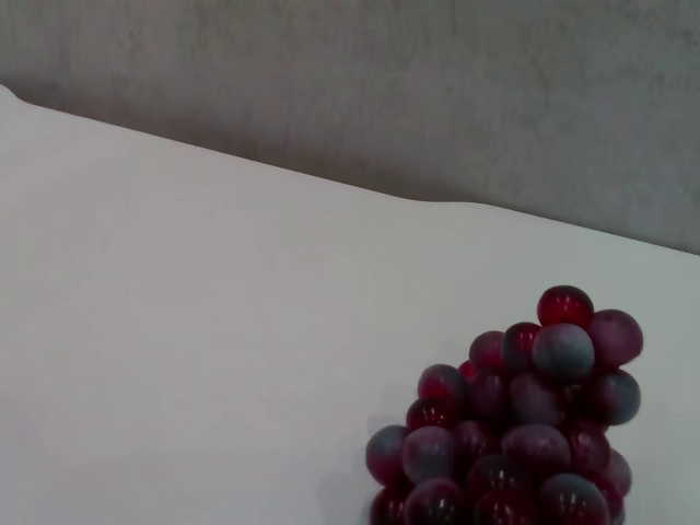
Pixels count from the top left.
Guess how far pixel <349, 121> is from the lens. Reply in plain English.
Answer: Pixel <349, 121> appears at a camera distance of 494mm.
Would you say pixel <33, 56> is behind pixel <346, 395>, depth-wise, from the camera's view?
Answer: Yes
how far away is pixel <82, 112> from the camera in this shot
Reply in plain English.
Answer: From the lens, pixel <82, 112> is about 582mm away.
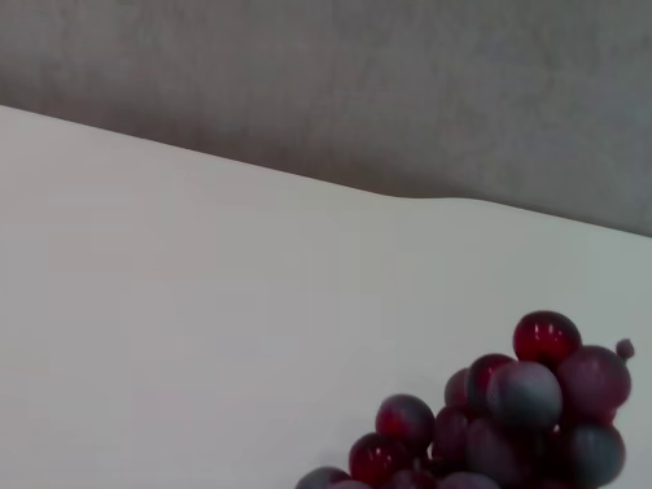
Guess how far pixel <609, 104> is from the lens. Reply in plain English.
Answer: Pixel <609, 104> appears at a camera distance of 434mm.
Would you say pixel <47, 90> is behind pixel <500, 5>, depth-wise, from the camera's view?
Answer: Yes
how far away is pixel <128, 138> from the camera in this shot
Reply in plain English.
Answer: From the lens, pixel <128, 138> is about 519mm away.
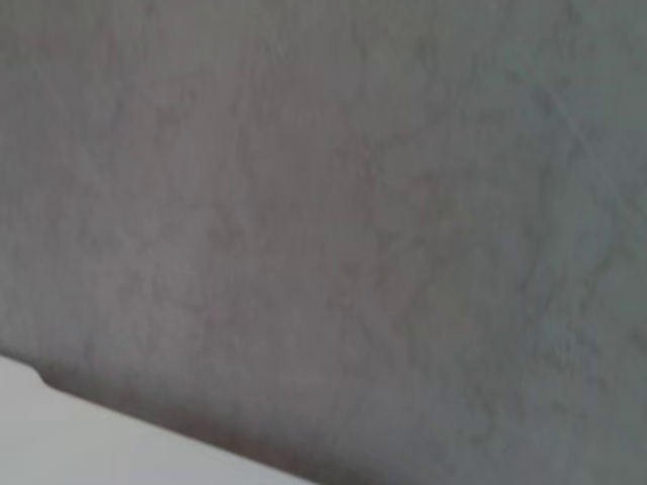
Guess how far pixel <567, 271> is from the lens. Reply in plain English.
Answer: Pixel <567, 271> appears at a camera distance of 436mm.
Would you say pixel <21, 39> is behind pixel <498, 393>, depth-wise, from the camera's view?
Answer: Yes
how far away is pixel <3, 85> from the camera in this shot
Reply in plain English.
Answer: From the lens, pixel <3, 85> is about 610mm away.
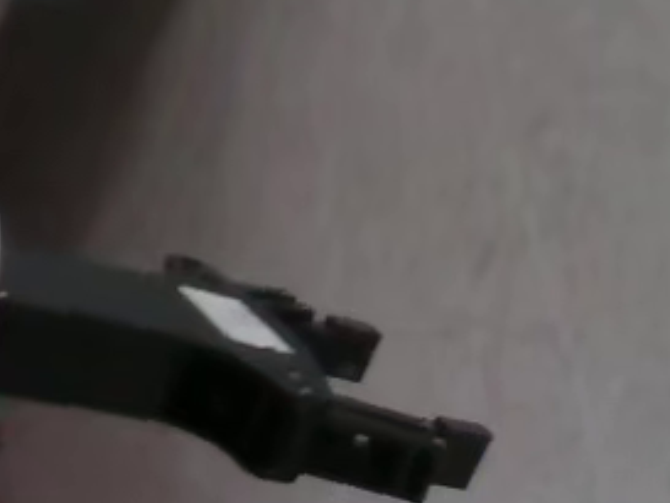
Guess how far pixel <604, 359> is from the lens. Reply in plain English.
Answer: Pixel <604, 359> appears at a camera distance of 829mm.
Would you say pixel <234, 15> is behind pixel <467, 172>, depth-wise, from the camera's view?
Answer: Yes
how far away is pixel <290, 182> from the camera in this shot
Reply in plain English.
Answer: From the lens, pixel <290, 182> is about 1159mm away.
